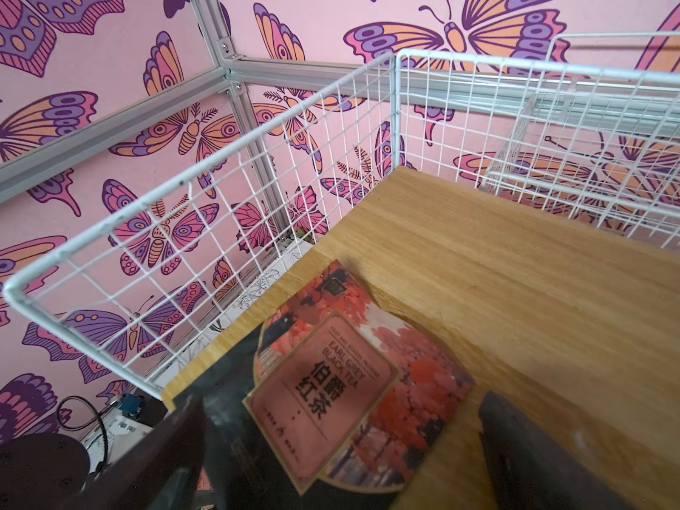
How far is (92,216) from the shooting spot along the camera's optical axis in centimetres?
47.0

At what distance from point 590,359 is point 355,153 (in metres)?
0.485

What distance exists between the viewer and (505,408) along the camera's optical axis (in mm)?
86

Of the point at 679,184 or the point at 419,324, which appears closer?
the point at 419,324

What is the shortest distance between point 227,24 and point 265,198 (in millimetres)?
349

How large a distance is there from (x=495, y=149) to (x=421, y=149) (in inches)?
4.14

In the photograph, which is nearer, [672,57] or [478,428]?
[478,428]

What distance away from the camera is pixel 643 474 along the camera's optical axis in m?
0.087

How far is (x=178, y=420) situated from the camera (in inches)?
3.32

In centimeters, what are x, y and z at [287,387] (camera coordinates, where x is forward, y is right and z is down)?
(11.3, -2.0, 4.8)

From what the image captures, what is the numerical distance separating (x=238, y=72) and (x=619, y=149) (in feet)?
1.913

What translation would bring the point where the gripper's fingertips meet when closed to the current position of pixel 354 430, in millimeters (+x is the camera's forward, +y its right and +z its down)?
(6, 3, 8)

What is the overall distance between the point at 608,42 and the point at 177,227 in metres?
0.686

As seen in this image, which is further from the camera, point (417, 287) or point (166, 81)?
point (166, 81)

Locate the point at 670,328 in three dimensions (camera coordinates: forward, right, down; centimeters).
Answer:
(11.3, 13.2, 2.7)

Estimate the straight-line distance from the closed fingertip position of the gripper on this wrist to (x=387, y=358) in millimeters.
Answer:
28

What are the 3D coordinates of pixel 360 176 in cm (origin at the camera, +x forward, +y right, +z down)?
(55.5, 4.0, -14.4)

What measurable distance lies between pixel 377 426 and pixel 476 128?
0.400m

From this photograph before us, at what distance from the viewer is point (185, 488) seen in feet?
0.284

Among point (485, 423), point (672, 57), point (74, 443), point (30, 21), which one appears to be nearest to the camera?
point (485, 423)

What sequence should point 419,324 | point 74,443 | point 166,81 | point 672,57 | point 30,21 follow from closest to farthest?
1. point 419,324
2. point 74,443
3. point 672,57
4. point 30,21
5. point 166,81

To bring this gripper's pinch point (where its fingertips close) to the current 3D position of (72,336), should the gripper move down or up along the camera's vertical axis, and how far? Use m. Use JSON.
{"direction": "up", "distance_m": 0.025}

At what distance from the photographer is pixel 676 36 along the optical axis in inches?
9.35

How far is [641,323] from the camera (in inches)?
4.55

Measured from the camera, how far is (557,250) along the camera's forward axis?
0.143 m

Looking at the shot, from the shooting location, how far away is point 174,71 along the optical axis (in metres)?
0.492

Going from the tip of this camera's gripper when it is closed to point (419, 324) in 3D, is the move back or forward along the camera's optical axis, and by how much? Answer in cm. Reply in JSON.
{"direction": "forward", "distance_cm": 3.1}
